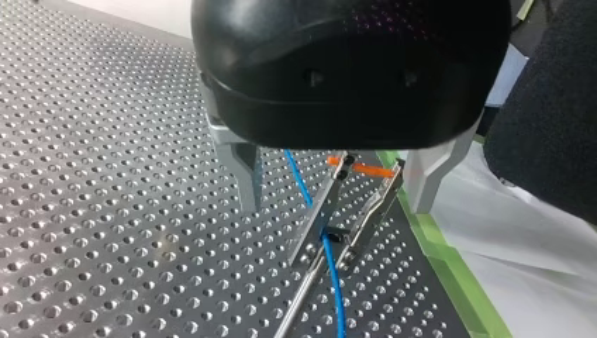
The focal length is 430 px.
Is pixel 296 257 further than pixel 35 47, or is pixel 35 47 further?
pixel 35 47

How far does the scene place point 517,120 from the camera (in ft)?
2.589

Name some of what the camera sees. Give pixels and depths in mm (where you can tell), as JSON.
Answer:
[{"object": "orange-tipped clip", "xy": [373, 217], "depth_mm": 186}, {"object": "blue cable", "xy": [335, 279]}]

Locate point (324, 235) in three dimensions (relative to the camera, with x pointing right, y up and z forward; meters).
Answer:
(0.009, -0.024, 0.189)

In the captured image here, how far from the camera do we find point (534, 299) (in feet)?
1.498

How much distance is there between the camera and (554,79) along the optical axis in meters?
0.746

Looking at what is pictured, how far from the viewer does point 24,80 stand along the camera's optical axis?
0.444 meters

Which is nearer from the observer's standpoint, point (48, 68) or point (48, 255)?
point (48, 255)

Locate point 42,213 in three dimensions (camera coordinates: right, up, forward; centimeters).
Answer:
(-18.7, -2.2, 30.8)

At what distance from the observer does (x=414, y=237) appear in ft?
1.532

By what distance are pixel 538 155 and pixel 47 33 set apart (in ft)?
2.622

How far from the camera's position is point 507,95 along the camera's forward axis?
0.898 m

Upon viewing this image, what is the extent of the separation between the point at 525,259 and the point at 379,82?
1.727 feet

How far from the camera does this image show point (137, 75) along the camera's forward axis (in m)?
0.553

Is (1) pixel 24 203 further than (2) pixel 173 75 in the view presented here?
No

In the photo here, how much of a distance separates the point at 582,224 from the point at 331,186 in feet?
2.355

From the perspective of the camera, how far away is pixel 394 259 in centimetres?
41.7

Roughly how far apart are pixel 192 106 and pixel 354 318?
1.114 feet
